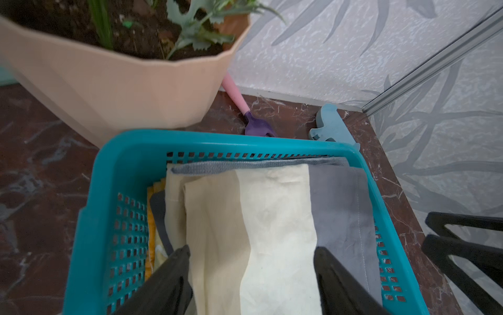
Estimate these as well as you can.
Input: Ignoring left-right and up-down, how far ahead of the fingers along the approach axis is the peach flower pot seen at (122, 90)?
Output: 56 mm
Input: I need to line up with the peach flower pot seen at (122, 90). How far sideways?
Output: 82 mm left
